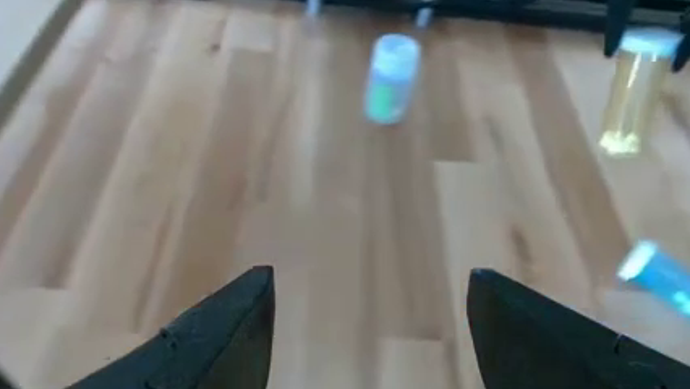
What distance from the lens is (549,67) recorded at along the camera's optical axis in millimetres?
481

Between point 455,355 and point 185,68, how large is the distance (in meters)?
0.299

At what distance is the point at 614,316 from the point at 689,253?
0.287ft

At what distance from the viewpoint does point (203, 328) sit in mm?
75

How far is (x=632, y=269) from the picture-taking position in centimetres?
32.6

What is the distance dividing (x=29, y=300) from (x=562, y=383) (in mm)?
289

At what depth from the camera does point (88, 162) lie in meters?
0.345

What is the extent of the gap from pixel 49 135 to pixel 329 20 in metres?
0.261

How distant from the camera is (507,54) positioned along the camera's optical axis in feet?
1.596

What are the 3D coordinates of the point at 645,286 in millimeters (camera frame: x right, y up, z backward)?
(187, -57, -328)

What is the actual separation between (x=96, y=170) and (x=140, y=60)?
12.2 cm

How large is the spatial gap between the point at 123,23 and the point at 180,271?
263 millimetres

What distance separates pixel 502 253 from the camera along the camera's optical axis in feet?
1.105

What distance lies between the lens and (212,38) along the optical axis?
1.482 feet

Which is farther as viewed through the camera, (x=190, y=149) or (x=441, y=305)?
(x=190, y=149)

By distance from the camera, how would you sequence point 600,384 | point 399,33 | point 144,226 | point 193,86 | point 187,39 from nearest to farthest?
point 600,384 < point 144,226 < point 193,86 < point 187,39 < point 399,33

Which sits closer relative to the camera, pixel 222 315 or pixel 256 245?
pixel 222 315

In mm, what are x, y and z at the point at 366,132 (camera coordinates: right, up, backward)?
(16, 47, -397)

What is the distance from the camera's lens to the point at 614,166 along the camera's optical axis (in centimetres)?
40.4

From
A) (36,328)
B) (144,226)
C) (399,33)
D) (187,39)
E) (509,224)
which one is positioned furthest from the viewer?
(399,33)

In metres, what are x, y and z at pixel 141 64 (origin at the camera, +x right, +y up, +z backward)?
(-0.163, 0.105, -0.418)

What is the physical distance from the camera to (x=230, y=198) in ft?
1.115

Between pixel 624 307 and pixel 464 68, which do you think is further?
pixel 464 68
